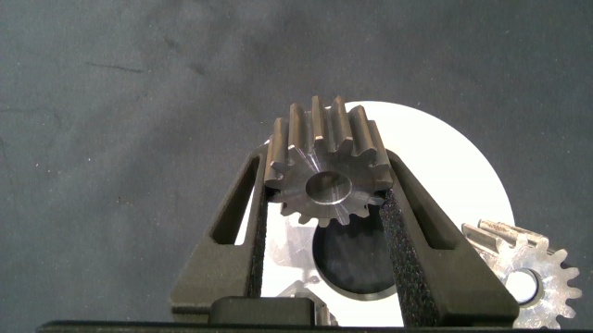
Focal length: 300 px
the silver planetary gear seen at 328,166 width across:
41 mm
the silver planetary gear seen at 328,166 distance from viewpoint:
96 mm
